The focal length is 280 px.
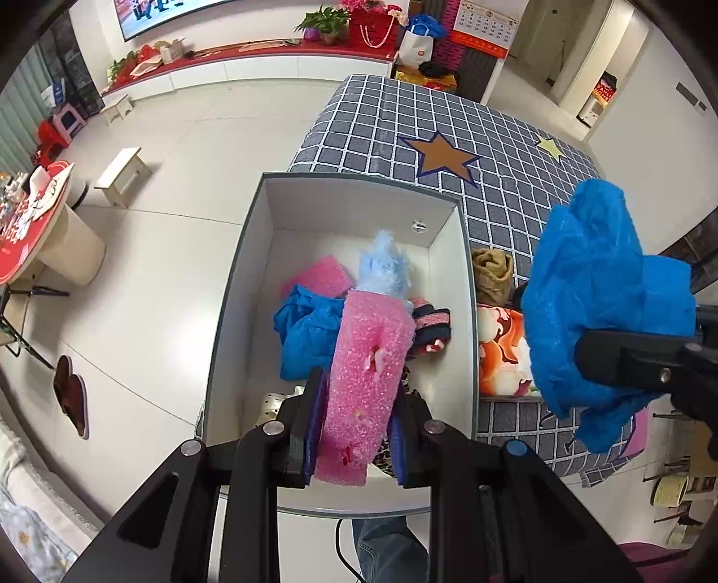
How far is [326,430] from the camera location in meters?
0.082

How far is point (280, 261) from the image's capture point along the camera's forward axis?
310 millimetres

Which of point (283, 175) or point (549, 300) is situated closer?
point (549, 300)

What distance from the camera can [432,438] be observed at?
0.239 feet

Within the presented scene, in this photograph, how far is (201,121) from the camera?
122.0 cm

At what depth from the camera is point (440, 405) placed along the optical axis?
24.8cm

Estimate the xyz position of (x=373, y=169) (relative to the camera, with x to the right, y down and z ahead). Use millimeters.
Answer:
(31, -206, 380)

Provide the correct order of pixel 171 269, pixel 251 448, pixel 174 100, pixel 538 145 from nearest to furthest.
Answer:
pixel 251 448 < pixel 538 145 < pixel 171 269 < pixel 174 100

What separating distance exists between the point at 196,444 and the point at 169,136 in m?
1.901

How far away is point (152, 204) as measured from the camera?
99.2 centimetres

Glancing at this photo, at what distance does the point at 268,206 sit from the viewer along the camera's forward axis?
0.274 meters

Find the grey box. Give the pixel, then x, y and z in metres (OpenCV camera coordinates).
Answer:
(229, 314), at (-0.096, 0.007, 0.199)

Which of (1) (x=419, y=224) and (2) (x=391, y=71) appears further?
(2) (x=391, y=71)

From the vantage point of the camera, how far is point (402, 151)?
40.2cm

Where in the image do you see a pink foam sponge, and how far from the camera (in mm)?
(365,380), 77 mm

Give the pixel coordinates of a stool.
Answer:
[123, 172]

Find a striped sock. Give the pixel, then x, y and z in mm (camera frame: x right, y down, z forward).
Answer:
(430, 320), at (73, 14, 251)

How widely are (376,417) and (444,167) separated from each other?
44.1 centimetres

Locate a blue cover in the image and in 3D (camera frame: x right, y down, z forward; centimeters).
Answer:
[305, 332], at (-4.0, 2.2, 23.0)

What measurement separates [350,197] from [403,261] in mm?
87

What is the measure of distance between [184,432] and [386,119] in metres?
1.014

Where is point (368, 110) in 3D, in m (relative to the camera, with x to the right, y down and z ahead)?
(0.032, -0.376, 0.433)
